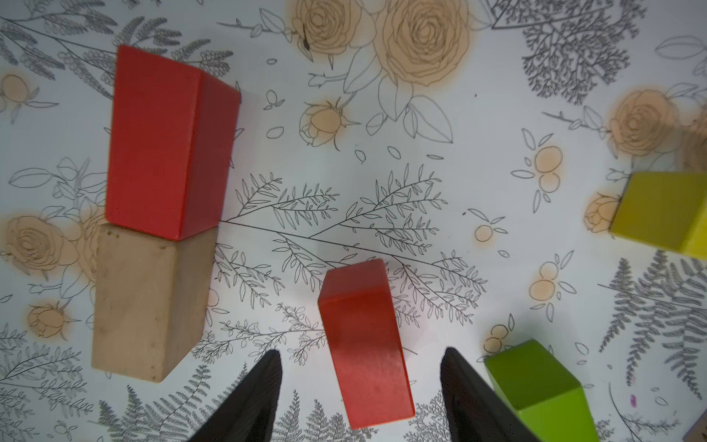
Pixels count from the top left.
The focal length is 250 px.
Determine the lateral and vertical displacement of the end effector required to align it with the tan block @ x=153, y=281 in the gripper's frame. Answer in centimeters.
7.8 cm left, 2.6 cm up
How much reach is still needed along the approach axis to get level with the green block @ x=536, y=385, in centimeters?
0.6 cm
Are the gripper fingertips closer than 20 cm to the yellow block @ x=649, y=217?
yes
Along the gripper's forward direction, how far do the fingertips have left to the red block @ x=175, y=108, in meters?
0.028 m
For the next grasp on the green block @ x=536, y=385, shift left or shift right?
right
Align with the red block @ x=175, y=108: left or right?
left
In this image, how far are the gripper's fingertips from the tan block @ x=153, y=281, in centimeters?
8.3 cm
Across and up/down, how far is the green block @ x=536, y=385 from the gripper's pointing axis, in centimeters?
8.1 cm right, 2.5 cm down
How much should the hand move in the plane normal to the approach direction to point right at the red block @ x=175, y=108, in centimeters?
6.2 cm left, 8.2 cm up
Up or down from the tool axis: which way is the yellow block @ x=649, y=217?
up
